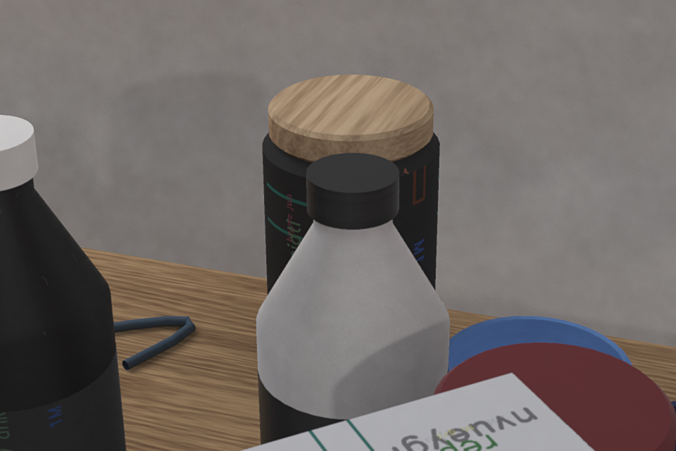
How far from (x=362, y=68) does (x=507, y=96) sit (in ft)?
0.32

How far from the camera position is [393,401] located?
43.9cm

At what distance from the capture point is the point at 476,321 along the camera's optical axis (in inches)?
27.47

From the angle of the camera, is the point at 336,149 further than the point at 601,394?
Yes

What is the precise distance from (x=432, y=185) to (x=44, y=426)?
0.24m

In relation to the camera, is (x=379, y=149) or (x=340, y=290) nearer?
(x=340, y=290)

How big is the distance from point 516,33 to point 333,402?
0.45 metres

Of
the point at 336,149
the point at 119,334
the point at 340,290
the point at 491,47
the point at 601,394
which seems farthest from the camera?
the point at 491,47

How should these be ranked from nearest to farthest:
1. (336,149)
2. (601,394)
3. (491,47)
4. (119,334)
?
(601,394) < (336,149) < (119,334) < (491,47)

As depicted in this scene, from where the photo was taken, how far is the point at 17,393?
0.42 metres

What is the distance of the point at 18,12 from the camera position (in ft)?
3.10

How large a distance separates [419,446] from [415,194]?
0.35m

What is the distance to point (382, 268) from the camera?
434 millimetres

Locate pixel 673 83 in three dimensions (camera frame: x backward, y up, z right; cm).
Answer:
(-81.4, 8.6, 20.2)

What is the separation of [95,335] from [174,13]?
19.80 inches

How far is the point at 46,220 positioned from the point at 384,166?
109mm

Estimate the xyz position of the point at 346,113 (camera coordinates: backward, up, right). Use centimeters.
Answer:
(-59.9, 5.0, 0.4)

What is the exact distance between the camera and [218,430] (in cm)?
61.6

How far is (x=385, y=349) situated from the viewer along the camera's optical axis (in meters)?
0.43

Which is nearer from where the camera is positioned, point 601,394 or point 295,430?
point 601,394

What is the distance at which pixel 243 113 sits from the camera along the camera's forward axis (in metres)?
0.92

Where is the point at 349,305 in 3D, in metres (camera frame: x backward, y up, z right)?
(-0.431, -0.025, 0.004)

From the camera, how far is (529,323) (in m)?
0.65
